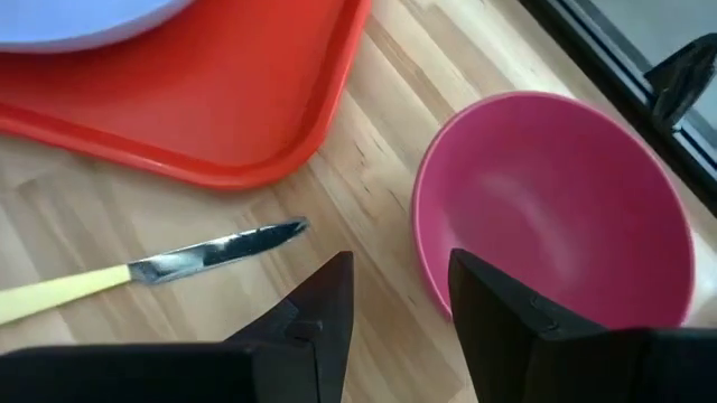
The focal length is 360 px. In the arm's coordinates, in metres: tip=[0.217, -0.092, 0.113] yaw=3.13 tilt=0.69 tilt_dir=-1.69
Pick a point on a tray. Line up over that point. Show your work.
Tray: pixel (197, 102)
Where the gripper would land: (364, 295)
Offset right in the picture ≈ -0.115 m
Offset up in the picture ≈ 0.126 m
Picture right, in the arm's axes = (cos(yaw), sin(yaw)) = (cos(3.13), sin(3.13)) = (-1.000, 0.012)
Picture up, in the arm's axes = (-sin(yaw), cos(yaw)) = (-0.012, -1.000)
Move = offset right * picture right + offset up * picture up = -0.115 * (-1.000, 0.012) + 0.126 * (-0.012, -1.000) = (0.113, -0.127) m
New position = tip + move = (0.217, -0.092) + (0.113, -0.127) = (0.330, -0.219) m
Distance to move = sqrt(0.113^2 + (-0.127)^2) = 0.170 m
Lined up to begin with (within 0.02 m)? 0.170 >= 0.02, so no
